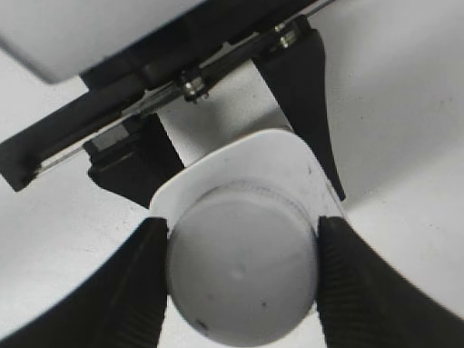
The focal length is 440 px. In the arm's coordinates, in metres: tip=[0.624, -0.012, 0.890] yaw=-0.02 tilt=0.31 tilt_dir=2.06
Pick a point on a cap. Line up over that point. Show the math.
Cap: at (241, 277)
Going straight down, the gripper lands at: (243, 250)
Gap right in the image ≈ 0.001 m
Gap up in the image ≈ 0.000 m
Image right, in the arm's axes = (cos(yaw), sin(yaw)) = (cos(-0.02), sin(-0.02)) = (1.000, -0.020)
Image up, in the arm's axes = (-sin(yaw), cos(yaw)) = (0.020, 1.000)
Move = gap right × image right + gap up × image up = 0.001 × (1.000, -0.020) + 0.000 × (0.020, 1.000) = (0.001, 0.000) m
Target = tip + move = (0.624, -0.012) + (0.001, 0.000) = (0.625, -0.012) m
Length of the move = √(0.001² + 0.000²) = 0.001 m
Lined up before the move (within 0.02 m)? 0.001 < 0.02, so yes
